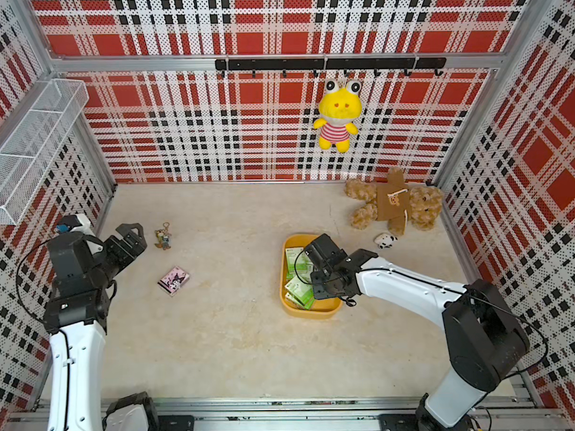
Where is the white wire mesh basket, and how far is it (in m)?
(2, 191), 0.704 m
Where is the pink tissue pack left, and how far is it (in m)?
(176, 278), 0.972 m
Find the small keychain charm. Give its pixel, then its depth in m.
(163, 241), 1.070 m
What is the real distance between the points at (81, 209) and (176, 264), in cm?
37.3
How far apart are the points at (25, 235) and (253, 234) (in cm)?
60.4
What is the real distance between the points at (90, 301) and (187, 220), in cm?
63.0
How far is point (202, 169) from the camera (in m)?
1.26
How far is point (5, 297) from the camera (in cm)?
77.6
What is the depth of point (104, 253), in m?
0.66
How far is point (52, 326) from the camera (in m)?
0.50
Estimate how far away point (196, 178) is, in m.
1.29
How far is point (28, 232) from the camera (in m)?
0.85
